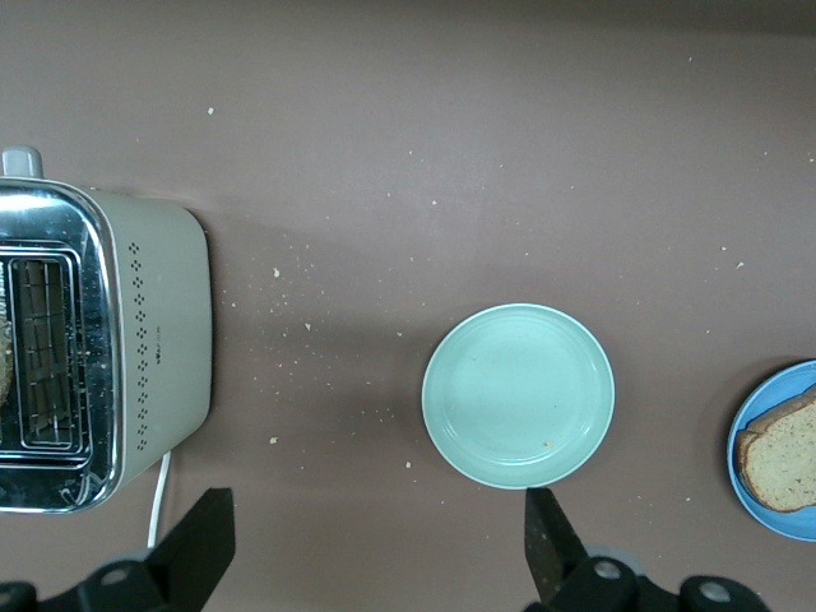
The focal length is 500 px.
Prompt: How far apart sideways are the gripper tips and the blue plate @ (x=519, y=385), and in what direction? No need to be exact. Don't use digits.
Response: right: twelve centimetres

Prompt: Which horizontal and vertical shift centers the end effector on the toaster @ (x=106, y=300)? No need to be exact. Don't use digits.
Response: left: twenty-one centimetres, then up: five centimetres

Prompt: Along the approach direction, how far is the blue plate @ (x=519, y=385) past the fingertips? No need to be exact. Don't use digits.
Response: thirty-six centimetres

Prompt: Depth estimate for the toaster @ (x=106, y=300), please. No need to be exact. Don't use digits.
Response: thirty-five centimetres

